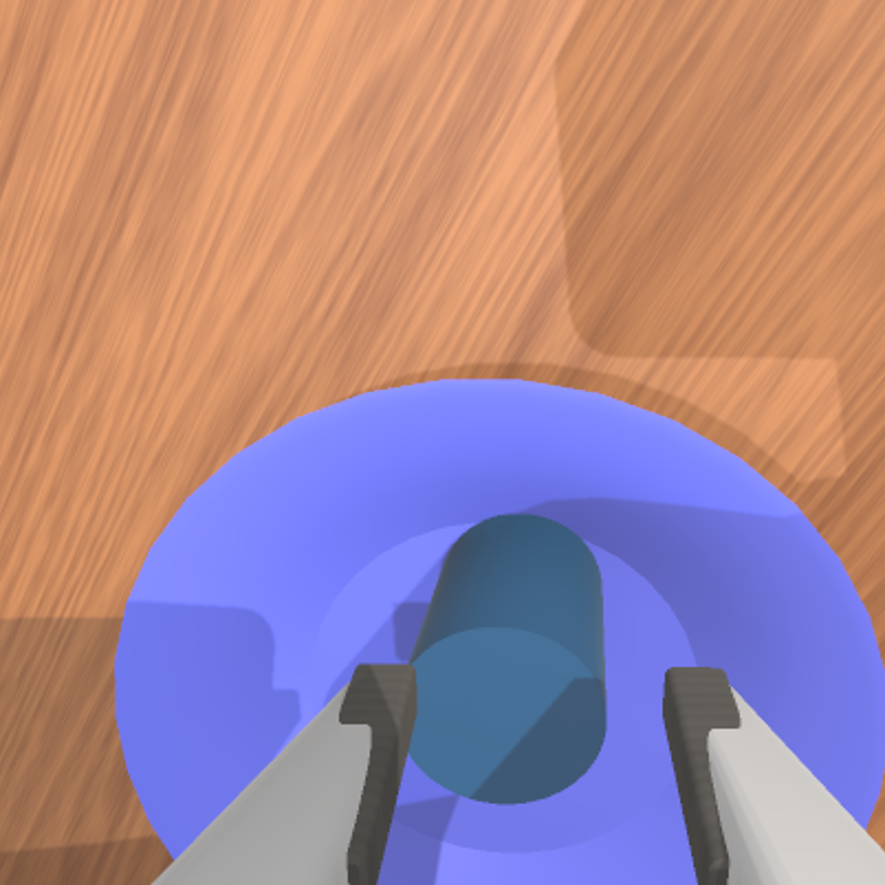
What lateral correction lines the TCP up with the plate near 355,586? A rough figure will do. Write numbers in words.
Answer: left by four centimetres
If we only count the gripper's forward direction, how far is the cylinder near 511,663 from the fingertips? A rough figure will do. Write numbers in words.
Answer: two centimetres
Tell me the horizontal and vertical moves to align the end effector with the surface at 575,406. A rough figure will do. Write numbers in words.
Answer: right by one centimetre, up by two centimetres
What forward advance puts the fingertips level with the surface at 575,406? A rough figure will do. Write numbers in words.
Answer: four centimetres
